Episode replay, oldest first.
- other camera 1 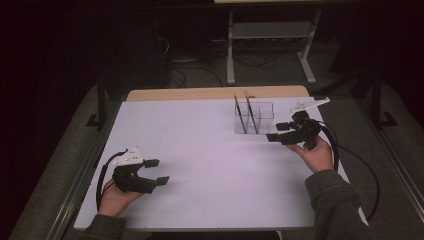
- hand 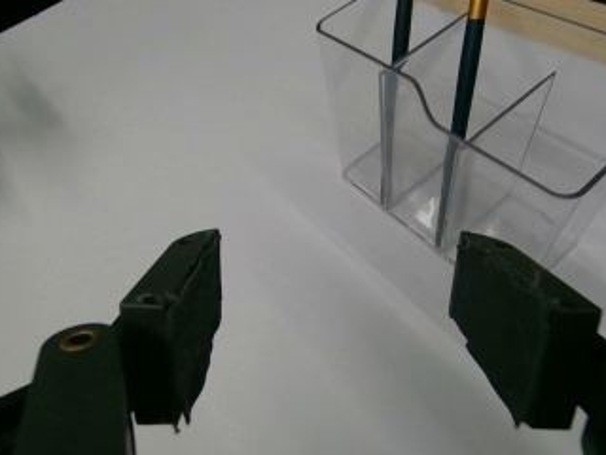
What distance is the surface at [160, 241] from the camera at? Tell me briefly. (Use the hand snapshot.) It's roughly 10.5 in from the lens.
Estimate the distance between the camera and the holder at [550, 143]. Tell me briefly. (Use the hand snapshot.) The camera is 7.9 in from the holder at [550, 143].
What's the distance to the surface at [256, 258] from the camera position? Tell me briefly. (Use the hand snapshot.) Estimated at 9.6 in.
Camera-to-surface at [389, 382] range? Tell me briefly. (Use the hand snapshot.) Looks like 7.6 in.
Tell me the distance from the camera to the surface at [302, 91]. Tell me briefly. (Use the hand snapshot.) 12.7 in from the camera.
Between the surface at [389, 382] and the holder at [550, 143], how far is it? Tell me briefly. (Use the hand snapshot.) About 5.4 in, straight-line.
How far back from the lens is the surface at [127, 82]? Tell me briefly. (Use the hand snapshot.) About 15.1 in.
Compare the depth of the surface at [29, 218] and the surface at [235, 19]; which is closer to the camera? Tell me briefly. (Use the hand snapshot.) The closer one is the surface at [29, 218].
